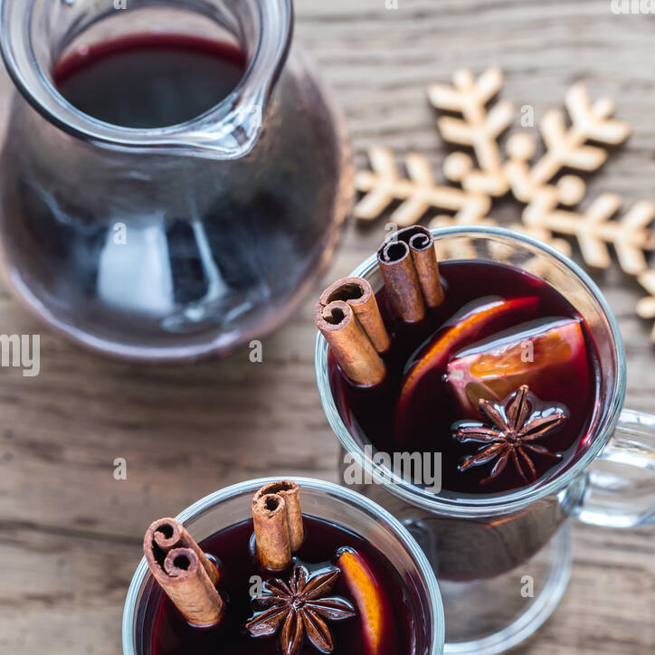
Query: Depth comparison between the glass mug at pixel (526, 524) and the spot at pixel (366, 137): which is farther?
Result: spot at pixel (366, 137)
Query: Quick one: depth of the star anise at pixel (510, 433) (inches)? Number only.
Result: 18.2
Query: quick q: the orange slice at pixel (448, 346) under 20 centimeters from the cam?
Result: no
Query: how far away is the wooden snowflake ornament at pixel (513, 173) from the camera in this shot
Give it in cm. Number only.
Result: 55.9
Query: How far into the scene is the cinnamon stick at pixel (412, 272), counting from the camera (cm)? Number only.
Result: 44.9
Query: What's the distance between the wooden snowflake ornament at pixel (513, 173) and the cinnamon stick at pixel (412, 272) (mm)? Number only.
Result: 123
